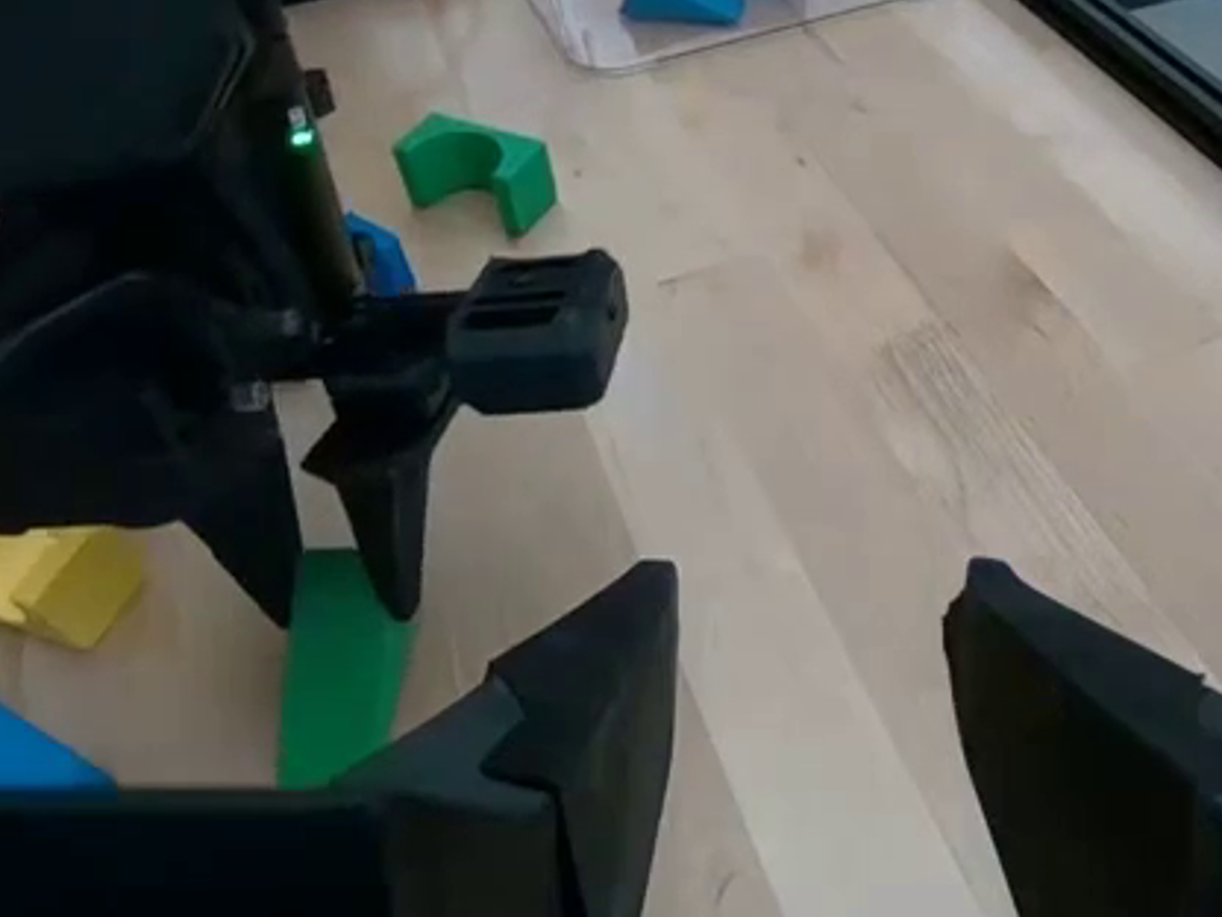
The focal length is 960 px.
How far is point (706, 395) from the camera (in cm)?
34.6
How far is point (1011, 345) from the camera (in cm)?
35.5
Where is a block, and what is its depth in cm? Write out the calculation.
Position in the image: (456, 157)
Edge pixels: (394, 147), (554, 197)
Size in the image = √((554 - 394)² + (197 - 147)²) = 168 px
True size ≈ 6.9 cm
Distance from the camera = focal length × true size / size in the image = 960 × 6.9 / 168 = 39.4 cm
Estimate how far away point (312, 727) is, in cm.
25.9
